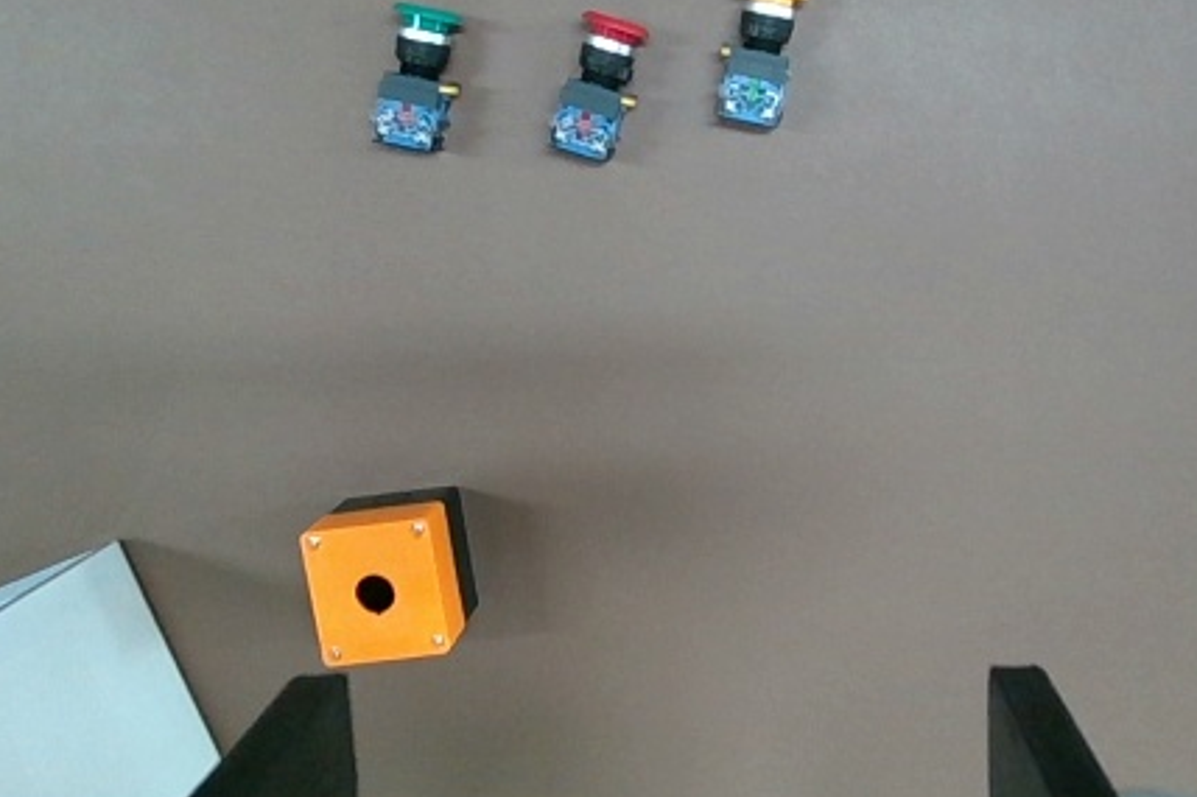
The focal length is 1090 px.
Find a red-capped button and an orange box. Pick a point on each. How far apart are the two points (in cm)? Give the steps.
Red-capped button: pixel (608, 26), depth ≈ 58.5 cm
Orange box: pixel (390, 577), depth ≈ 58.8 cm
Offset in the image plane ≈ 32.2 cm
Depth offset = 58.8 - 58.5 = 0.3 cm
Straight-line distance = √(offset in the image plane² + depth offset²) = √(32.2² + 0.3²) = 32.2 cm
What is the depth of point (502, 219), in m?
0.625
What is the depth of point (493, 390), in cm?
63.8
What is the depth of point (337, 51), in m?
0.614
